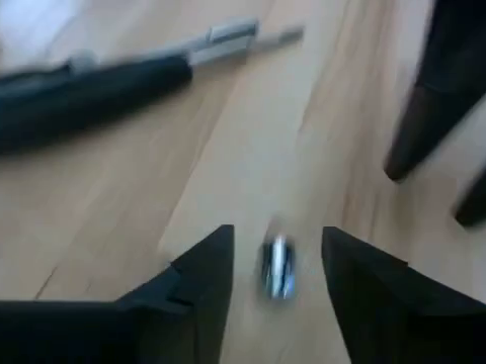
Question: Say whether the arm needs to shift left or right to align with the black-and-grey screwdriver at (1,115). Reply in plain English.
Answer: The lateral correction needed for the black-and-grey screwdriver at (1,115) is to the left.

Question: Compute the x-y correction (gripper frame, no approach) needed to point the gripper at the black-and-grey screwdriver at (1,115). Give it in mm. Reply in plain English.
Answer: To center the black-and-grey screwdriver at (1,115) on the tool axis, the gripper moves 127 mm left and 34 mm up.

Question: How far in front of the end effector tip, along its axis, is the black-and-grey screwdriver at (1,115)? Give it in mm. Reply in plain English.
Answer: Ignoring sideways offset, the black-and-grey screwdriver at (1,115) is ahead of the fingertips along the gripper's pointing direction by 58 mm.

